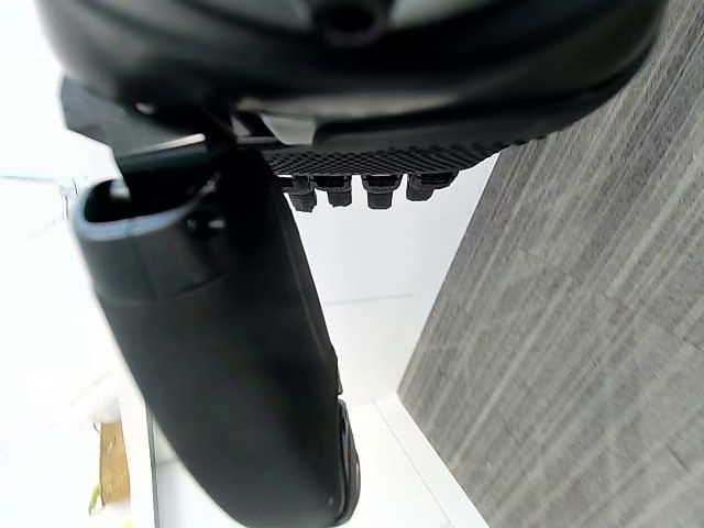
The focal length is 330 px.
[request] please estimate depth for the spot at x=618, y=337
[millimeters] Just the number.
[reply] 592
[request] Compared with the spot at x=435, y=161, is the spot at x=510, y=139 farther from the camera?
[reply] No
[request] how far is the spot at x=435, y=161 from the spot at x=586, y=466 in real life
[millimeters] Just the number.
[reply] 821
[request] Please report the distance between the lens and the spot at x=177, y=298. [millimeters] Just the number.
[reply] 46
